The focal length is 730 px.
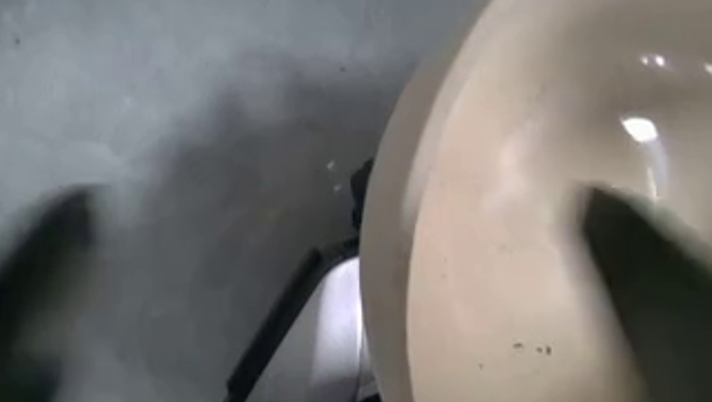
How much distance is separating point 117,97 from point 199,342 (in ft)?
0.796

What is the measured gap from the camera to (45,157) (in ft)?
2.093

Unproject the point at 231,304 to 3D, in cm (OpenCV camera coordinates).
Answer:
(-12.0, 9.9, 68.9)

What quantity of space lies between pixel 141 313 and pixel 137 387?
75 millimetres

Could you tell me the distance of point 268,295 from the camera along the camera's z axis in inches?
27.35

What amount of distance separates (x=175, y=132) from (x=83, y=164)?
87 mm

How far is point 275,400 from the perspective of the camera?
0.465 m

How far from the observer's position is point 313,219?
2.276ft

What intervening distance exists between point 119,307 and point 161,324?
0.043 metres

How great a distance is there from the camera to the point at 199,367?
27.23 inches

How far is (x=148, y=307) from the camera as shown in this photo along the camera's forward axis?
2.214 ft

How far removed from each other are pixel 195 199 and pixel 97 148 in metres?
0.100

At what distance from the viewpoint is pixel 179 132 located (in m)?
0.659

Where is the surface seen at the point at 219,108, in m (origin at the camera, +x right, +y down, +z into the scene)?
(-0.125, -0.084, 0.664)

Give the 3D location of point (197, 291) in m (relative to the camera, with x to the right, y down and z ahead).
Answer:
(-0.151, 0.086, 0.682)

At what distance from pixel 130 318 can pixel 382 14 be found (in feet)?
1.205

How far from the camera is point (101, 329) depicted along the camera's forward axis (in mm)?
671

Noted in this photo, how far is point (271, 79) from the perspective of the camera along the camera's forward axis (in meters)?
0.670
